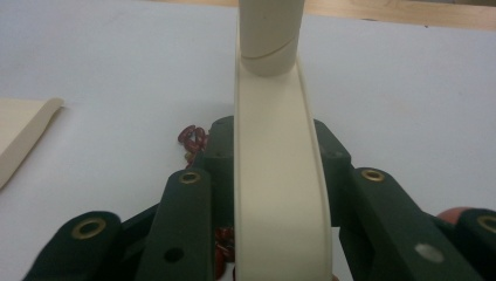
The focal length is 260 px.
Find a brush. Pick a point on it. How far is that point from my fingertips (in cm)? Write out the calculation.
Where the fingertips would meet: pixel (267, 155), depth: about 11.2 cm
Brush: pixel (279, 193), depth: about 7.0 cm
Ahead = object depth - fingertip depth = 7.0 - 11.2 = -4.2 cm
Right of the fingertips: about 0.0 cm
Down from the fingertips: about 0.8 cm
Straight-line distance = sqrt(ahead^2 + right^2 + down^2) = sqrt((-4.2)^2 + 0.0^2 + 0.8^2) = 4.3 cm
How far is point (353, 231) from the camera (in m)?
0.071
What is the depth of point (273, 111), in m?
0.086
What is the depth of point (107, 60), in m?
0.247
